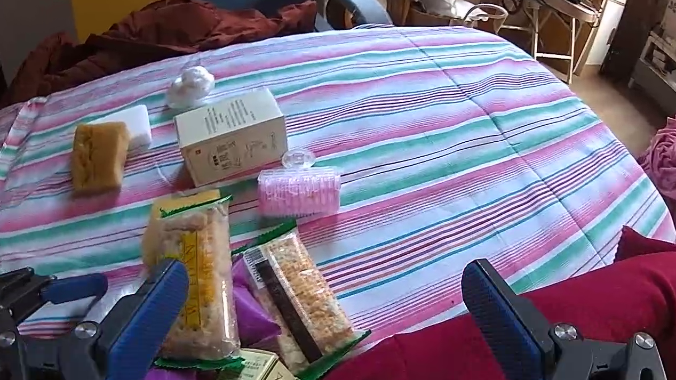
### Which way would a fan aimed from the white wad @ (x=190, y=85) at the pink roller @ (x=300, y=191) push the air, right or left as seen by the camera?
A: left
B: right
B

### Looking from the camera, where would a wedge on the white wad @ (x=190, y=85) stop it from drifting sideways into the pink roller @ (x=300, y=191), left or right?
A: left
B: right
B

### The white box @ (x=230, y=132) sits toward which compass direction, east or west, if this photo was taken with the camera level and looking south?
A: west
B: east
B

